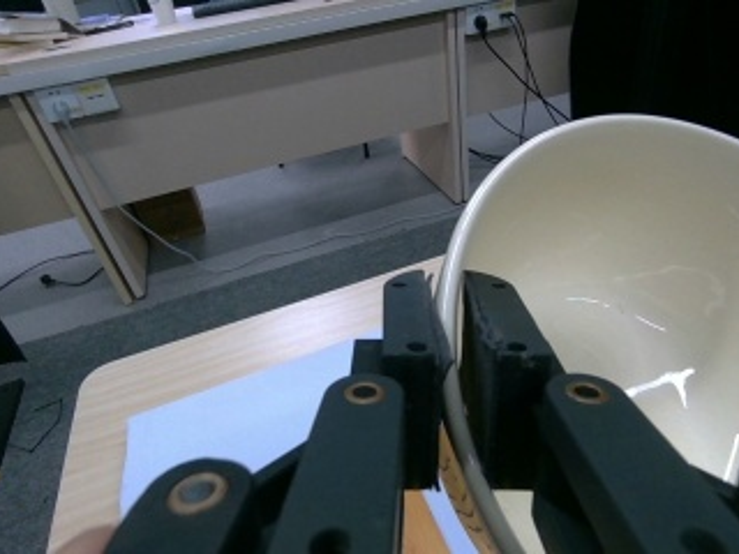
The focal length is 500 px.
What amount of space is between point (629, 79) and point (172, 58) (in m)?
1.285

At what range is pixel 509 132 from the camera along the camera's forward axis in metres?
2.322

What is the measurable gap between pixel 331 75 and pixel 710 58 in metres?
1.031

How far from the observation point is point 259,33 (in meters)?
1.347

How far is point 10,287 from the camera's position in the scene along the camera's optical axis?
188.3 centimetres

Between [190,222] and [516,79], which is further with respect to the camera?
[190,222]

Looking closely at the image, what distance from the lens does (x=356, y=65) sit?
150.7 cm

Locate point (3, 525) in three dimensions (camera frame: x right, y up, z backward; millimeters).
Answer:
(-761, -519, -1089)

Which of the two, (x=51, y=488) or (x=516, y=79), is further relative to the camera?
(x=516, y=79)

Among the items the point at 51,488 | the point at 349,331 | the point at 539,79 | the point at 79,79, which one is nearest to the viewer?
the point at 349,331

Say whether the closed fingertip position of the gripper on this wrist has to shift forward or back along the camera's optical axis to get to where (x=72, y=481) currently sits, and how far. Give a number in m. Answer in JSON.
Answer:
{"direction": "forward", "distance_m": 0.260}

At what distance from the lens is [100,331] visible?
5.214 ft

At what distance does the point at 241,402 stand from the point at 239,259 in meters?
1.488

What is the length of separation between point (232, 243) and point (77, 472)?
1586 mm

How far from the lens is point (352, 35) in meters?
1.454

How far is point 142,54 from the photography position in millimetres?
1300

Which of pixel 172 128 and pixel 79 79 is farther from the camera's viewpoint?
pixel 172 128

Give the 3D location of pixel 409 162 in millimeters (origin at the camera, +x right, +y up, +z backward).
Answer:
(186, 516, -2260)

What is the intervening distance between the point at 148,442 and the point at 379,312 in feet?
0.694

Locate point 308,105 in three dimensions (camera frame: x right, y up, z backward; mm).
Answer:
(-183, 521, -1532)

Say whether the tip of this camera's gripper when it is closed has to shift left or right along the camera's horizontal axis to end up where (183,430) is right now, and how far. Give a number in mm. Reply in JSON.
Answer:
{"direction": "left", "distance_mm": 151}

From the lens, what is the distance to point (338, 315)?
0.473m

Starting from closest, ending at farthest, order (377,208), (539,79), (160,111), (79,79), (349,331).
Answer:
(349,331) < (79,79) < (160,111) < (539,79) < (377,208)

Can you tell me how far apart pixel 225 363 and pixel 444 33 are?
142.0cm

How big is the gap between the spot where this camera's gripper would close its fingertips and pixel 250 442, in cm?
28.0

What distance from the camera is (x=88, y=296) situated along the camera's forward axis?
1.760 meters

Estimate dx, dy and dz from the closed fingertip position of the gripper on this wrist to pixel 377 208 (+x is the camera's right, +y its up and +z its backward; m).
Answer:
(0.018, 0.274, -1.859)
